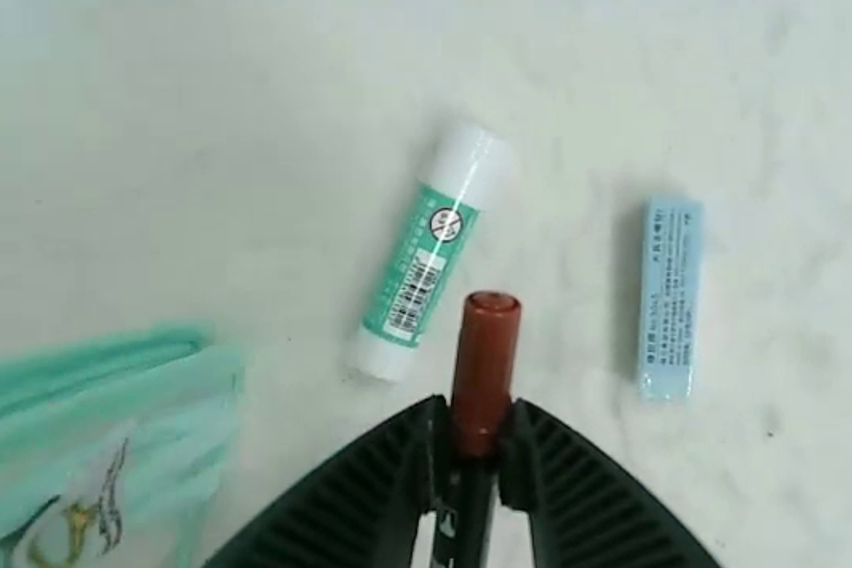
A tight bounding box around the pale blue eraser must grow to also include the red-brown cap seen at [488, 352]. Which side edge has to be pushed outward, the right or left one?
=> left
If the red-brown cap seen at [488, 352] were nudged slightly rightward in the image, would it get farther sideways from the pale blue eraser?
=> no
Suppose we store range-from-camera for the red-brown cap seen at [488, 352] and the pale blue eraser. Which gets the minimum of the two ranges, the pale blue eraser or the red-brown cap seen at [488, 352]?
=> the red-brown cap
To make 'the pale blue eraser is ___ the camera than the red-brown cap seen at [488, 352]' false, which would you put in the blank, farther from or closer to?
=> closer to
